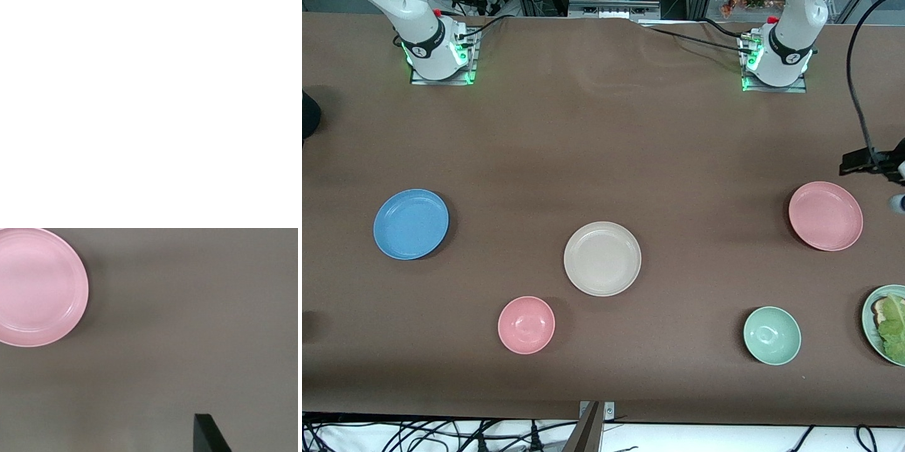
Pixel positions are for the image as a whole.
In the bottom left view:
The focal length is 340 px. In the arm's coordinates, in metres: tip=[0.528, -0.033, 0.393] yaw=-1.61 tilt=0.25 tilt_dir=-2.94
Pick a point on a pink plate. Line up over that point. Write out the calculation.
Pink plate: at (24, 286)
Where the gripper would land: (93, 250)
Error right in the picture ~ -0.114 m
Error up in the picture ~ -0.054 m
Picture right, in the arm's axes = (cos(yaw), sin(yaw)) = (cos(-1.61), sin(-1.61)) = (-0.039, -0.999)
Picture up, in the arm's axes = (-sin(yaw), cos(yaw)) = (0.999, -0.039)
Move = error right * picture right + error up * picture up = -0.114 * (-0.039, -0.999) + (-0.054) * (0.999, -0.039) = (-0.050, 0.116) m
Target = tip + move = (0.528, -0.033) + (-0.050, 0.116) = (0.478, 0.083) m
Distance to move = sqrt((-0.050)**2 + 0.116**2) = 0.126 m
Lined up to begin with (within 0.02 m)? 0.126 >= 0.02, so no
